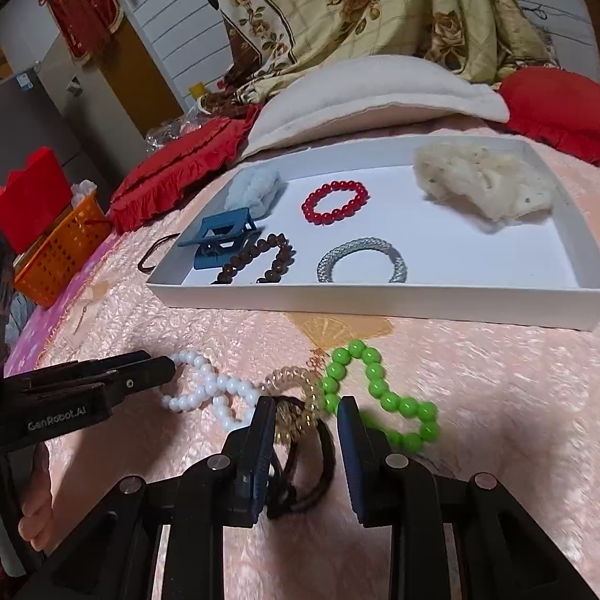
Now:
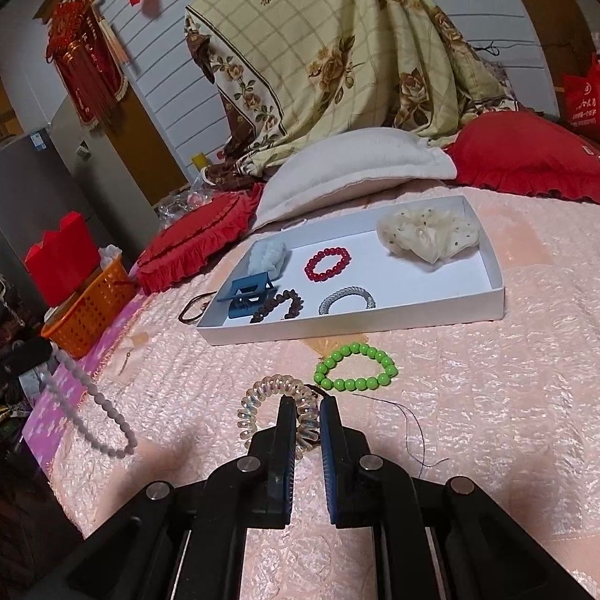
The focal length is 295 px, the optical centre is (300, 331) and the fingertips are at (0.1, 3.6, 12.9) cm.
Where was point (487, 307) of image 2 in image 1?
[578, 310]
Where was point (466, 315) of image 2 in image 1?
[546, 316]
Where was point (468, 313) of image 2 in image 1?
[550, 313]
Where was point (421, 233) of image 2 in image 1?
[480, 175]
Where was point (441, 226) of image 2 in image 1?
[503, 172]
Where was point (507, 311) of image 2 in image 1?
[599, 320]
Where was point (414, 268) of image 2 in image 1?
[465, 223]
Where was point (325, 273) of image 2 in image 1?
[331, 213]
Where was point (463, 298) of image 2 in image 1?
[548, 292]
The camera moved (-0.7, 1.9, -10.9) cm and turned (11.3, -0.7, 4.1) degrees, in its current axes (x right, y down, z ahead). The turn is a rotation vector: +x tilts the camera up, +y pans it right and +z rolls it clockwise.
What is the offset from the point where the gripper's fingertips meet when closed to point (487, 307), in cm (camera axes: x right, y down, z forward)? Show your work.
Match in image 1: (578, 310)
Lens distortion: too large to triangulate
Depth ≈ 20.6 cm
Right of the camera ≈ 15.3 cm
Down from the camera ≈ -1.9 cm
From the fingertips = (right, down, depth) - fingertips = (15.3, -1.9, 20.6) - (0.1, 3.6, 12.9) = (15.2, -5.5, 7.7) cm
Between the fingers? no
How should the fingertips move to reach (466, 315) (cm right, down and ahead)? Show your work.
Match in image 1: (546, 316)
Lens distortion: too large to triangulate
Depth ≈ 21.9 cm
Right of the camera ≈ 13.9 cm
Down from the camera ≈ -1.3 cm
From the fingertips = (right, down, depth) - fingertips = (13.9, -1.3, 21.9) - (0.1, 3.6, 12.9) = (13.8, -4.9, 9.0) cm
Between the fingers? no
